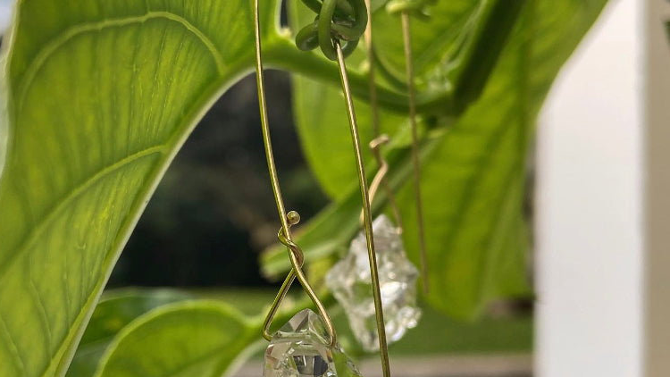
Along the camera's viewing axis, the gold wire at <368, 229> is 10 centimeters out.
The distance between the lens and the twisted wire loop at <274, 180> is 10 centimeters.
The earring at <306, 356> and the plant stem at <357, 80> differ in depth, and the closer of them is the earring.
